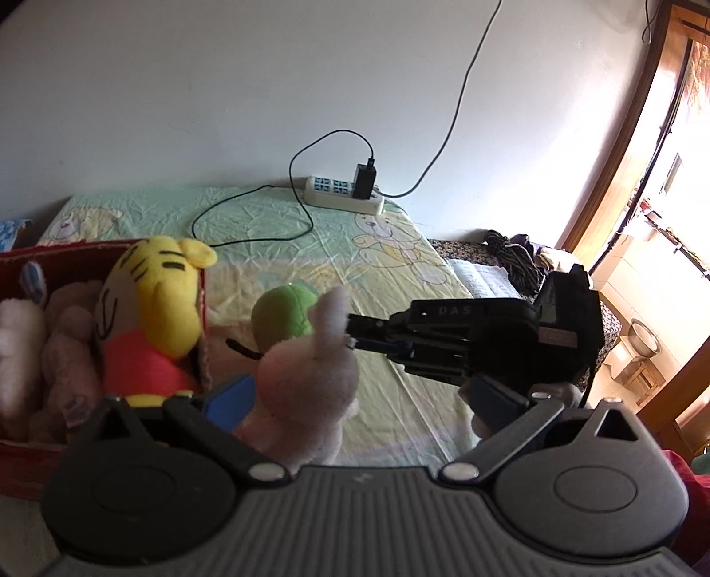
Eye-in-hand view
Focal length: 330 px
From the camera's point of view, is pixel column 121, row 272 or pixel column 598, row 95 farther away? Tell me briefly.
Pixel column 598, row 95, it's more distant.
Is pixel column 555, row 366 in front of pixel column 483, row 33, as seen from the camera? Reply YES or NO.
YES
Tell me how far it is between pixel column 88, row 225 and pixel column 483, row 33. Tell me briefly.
About 91.6 cm, straight-line.
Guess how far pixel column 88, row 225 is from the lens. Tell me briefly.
Roughly 41.2 cm.
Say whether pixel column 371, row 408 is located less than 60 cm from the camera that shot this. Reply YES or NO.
YES
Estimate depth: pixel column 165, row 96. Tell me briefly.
That's 45.2 cm.
